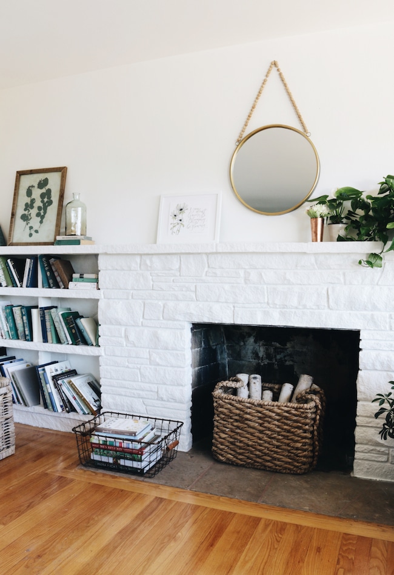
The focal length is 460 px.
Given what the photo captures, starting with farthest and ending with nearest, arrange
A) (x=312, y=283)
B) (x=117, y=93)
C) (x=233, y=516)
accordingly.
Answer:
(x=117, y=93), (x=312, y=283), (x=233, y=516)

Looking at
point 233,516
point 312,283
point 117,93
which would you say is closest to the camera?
point 233,516

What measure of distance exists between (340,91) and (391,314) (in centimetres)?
115

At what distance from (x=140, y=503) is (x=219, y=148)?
1857mm

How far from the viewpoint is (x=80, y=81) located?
299 cm

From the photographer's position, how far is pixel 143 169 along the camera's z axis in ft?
9.19

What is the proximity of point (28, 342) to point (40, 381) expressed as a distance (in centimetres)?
27

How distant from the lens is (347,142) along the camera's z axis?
7.72 feet

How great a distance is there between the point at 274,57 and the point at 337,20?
352 mm

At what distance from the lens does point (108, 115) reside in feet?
9.51

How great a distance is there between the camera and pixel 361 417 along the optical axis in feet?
7.37

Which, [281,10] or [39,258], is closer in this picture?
[281,10]

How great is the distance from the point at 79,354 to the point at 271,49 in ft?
6.77

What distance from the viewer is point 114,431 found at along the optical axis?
2.34 meters

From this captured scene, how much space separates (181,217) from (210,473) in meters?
1.38

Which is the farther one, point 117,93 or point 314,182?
point 117,93

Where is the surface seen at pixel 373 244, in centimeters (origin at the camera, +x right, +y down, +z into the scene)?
(82, -20, 216)

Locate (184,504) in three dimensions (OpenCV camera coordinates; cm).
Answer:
(-5, 94, 201)

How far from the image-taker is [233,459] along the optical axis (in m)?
2.41

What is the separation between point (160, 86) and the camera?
2.75m

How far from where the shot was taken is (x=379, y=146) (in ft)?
7.52

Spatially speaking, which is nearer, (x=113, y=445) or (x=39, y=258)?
(x=113, y=445)

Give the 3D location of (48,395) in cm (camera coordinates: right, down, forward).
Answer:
(-93, 67, 289)
